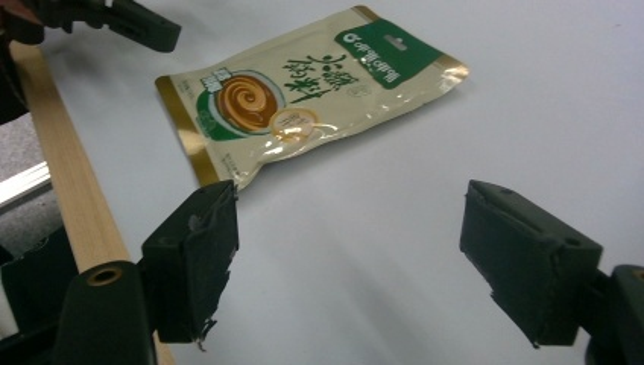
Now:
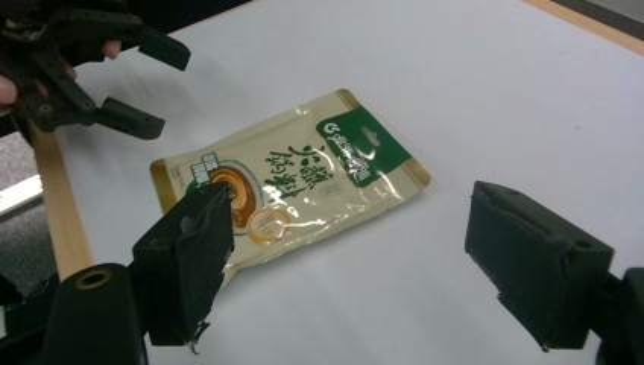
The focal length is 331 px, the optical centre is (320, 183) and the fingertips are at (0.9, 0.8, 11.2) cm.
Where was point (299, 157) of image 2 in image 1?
[320, 64]
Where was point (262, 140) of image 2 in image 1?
[277, 53]
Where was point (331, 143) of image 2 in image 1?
[353, 51]
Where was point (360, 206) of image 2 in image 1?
[391, 104]
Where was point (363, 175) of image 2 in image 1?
[392, 77]
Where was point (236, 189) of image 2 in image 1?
[253, 94]
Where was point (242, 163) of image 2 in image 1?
[258, 71]
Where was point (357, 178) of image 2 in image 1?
[385, 81]
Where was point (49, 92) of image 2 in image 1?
out of view
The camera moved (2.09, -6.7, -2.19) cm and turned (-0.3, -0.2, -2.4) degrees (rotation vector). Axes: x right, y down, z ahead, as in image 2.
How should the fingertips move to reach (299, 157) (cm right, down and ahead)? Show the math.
Match in image 1: (320, 64)
Lens distortion: small
With the camera's turn undone = (320, 64) rotated by (0.3, 0.2, 2.4) degrees = (326, 62)
Parallax in y = 62 - 157 = -95 px
Pixels from centre = 62 - 183 = -121 px
Depth = (focal length × move down - pixels from centre × move ahead) / parallax = (331 × (-6.7) - (-121) × (-2.19)) / (-95) = (-2217.7 - 264.99) / (-95) = -2482.69 / (-95) = 26.1 cm
Right of the camera = (x - centre x) × depth / focal length = (299 - 320) × 26.1 / 331 = -1.7 cm
Down from the camera = (y - centre y) × depth / focal length = (157 - 183) × 26.1 / 331 = -2.1 cm
Offset = (right, down, depth) - fingertips = (-1.7, -2.1, 26.1) - (0.9, 0.8, 11.2) = (-2.6, -2.9, 14.9) cm
Between the fingers? no
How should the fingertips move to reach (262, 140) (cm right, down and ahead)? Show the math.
Match in image 1: (277, 53)
Lens distortion: small
With the camera's turn undone = (277, 53) rotated by (0.3, 0.2, 2.4) degrees = (284, 49)
Parallax in y = 49 - 140 = -91 px
Pixels from centre = 49 - 183 = -134 px
Depth = (focal length × move down - pixels from centre × move ahead) / parallax = (331 × (-6.7) - (-134) × (-2.19)) / (-91) = (-2217.7 - 293.46) / (-91) = -2511.16 / (-91) = 27.6 cm
Right of the camera = (x - centre x) × depth / focal length = (262 - 320) × 27.6 / 331 = -4.8 cm
Down from the camera = (y - centre y) × depth / focal length = (140 - 183) × 27.6 / 331 = -3.6 cm
Offset = (right, down, depth) - fingertips = (-4.8, -3.6, 27.6) - (0.9, 0.8, 11.2) = (-5.7, -4.4, 16.4) cm
Between the fingers? no
